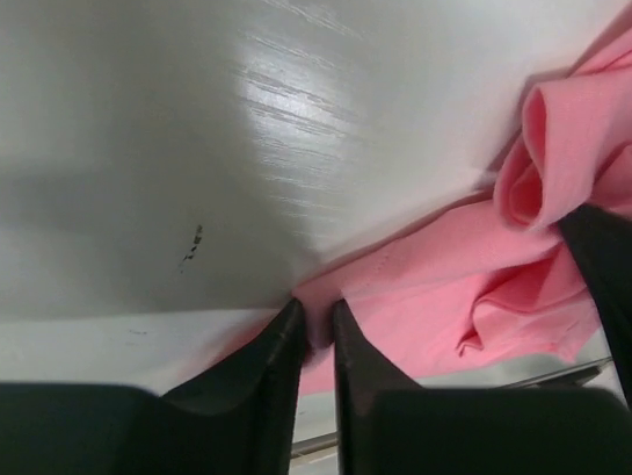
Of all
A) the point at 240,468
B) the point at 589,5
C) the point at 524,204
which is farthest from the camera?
the point at 524,204

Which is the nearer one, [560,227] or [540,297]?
[560,227]

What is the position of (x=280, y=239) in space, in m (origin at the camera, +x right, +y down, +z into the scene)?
(-0.010, 0.001, 0.123)

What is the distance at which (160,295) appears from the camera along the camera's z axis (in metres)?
0.120

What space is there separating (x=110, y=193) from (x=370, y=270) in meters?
0.080

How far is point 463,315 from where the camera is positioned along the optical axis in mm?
202

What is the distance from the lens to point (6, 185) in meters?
0.081

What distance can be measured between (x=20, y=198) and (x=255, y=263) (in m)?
0.057

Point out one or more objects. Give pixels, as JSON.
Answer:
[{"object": "pink t-shirt", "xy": [451, 285]}]

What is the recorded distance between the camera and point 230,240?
11.5cm

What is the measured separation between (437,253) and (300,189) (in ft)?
0.179

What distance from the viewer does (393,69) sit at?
0.095m

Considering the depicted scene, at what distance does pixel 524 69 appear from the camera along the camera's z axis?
4.36 inches

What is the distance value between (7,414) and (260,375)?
0.176 ft

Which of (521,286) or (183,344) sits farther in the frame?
(521,286)

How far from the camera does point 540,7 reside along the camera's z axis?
0.324ft

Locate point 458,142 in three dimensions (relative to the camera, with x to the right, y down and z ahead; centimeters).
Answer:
(3.8, -2.6, 12.2)

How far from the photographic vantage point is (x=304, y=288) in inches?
5.66
